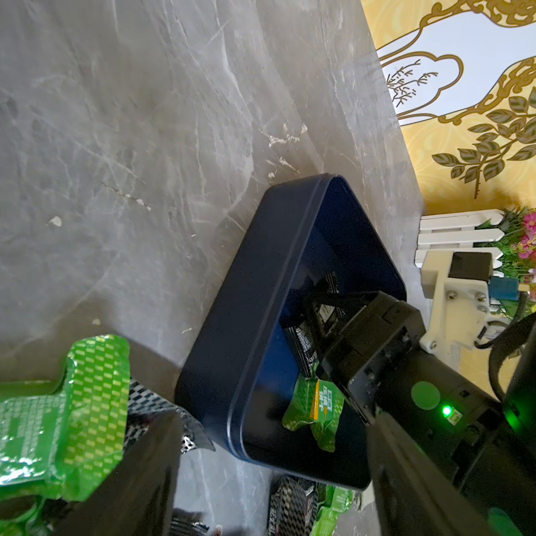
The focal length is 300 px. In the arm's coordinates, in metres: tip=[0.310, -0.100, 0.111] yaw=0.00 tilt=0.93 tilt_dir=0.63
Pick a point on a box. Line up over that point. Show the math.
Box: pixel (233, 333)
Where the gripper would land: (129, 359)
Offset right in the picture ≈ 0.049 m
Offset up in the picture ≈ 0.011 m
Picture right, in the arm's axes = (cos(yaw), sin(yaw)) = (cos(0.00), sin(0.00)) = (1.000, 0.000)
Picture up, in the arm's axes = (-sin(yaw), cos(yaw)) = (0.000, 1.000)
Move = offset right * picture right + offset up * picture up = 0.049 * (1.000, 0.000) + 0.011 * (0.000, 1.000) = (0.049, 0.011) m
Target = tip + move = (0.310, -0.100) + (0.049, 0.011) = (0.359, -0.089) m
Length of the move = sqrt(0.049^2 + 0.011^2) = 0.050 m
Lined up already (within 0.02 m)? 0.050 >= 0.02, so no
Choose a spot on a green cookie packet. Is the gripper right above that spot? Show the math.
Green cookie packet: pixel (312, 408)
Where the gripper would land: (129, 359)
Offset right in the picture ≈ 0.145 m
Offset up in the picture ≈ -0.065 m
Picture right, in the arm's axes = (cos(yaw), sin(yaw)) = (cos(0.00), sin(0.00)) = (1.000, 0.000)
Picture up, in the arm's axes = (-sin(yaw), cos(yaw)) = (0.000, 1.000)
Move = offset right * picture right + offset up * picture up = 0.145 * (1.000, 0.000) + (-0.065) * (0.000, 1.000) = (0.145, -0.065) m
Target = tip + move = (0.310, -0.100) + (0.145, -0.065) = (0.455, -0.165) m
Length of the move = sqrt(0.145^2 + (-0.065)^2) = 0.159 m
Lined up (within 0.02 m)? 0.159 >= 0.02, so no
